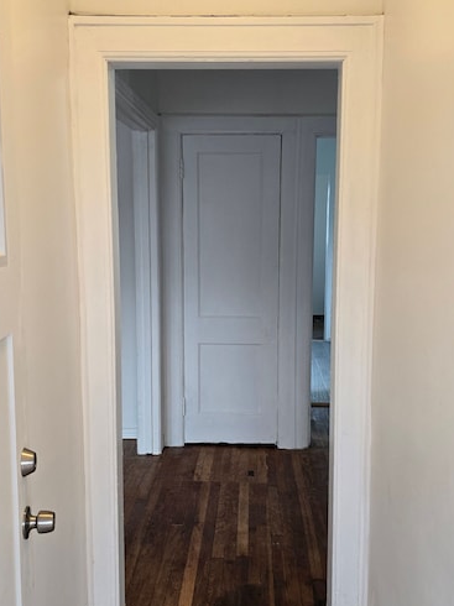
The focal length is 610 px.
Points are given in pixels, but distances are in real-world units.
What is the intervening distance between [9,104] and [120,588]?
5.77ft

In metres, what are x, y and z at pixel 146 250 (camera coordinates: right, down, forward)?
(-0.48, -0.32, 3.67)

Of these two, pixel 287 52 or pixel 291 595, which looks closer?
pixel 287 52

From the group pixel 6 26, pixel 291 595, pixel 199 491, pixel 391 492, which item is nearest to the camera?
pixel 6 26

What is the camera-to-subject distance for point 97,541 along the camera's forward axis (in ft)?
7.00

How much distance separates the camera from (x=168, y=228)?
3811mm

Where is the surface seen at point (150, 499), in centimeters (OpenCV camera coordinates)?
(-41, 104, 326)

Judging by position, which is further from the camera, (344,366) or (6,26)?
(344,366)

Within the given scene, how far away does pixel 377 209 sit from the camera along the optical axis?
195cm

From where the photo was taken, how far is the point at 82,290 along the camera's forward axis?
2.02 m

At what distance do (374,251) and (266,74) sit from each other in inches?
80.5

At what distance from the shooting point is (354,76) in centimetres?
192

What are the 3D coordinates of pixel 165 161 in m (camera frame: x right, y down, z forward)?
(-0.38, -0.87, 3.74)

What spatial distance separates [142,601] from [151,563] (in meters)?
0.27

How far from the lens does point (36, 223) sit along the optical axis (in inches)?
64.3

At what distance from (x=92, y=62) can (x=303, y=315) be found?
2269 mm

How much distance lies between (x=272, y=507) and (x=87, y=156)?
2.07 m

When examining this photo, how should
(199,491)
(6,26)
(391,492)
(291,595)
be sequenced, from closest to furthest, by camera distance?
(6,26), (391,492), (291,595), (199,491)

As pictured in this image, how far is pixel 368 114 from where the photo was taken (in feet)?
6.35

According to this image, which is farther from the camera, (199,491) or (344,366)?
(199,491)

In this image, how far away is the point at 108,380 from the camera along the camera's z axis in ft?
6.81

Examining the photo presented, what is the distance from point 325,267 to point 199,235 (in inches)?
219

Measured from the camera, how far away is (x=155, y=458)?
3807 mm
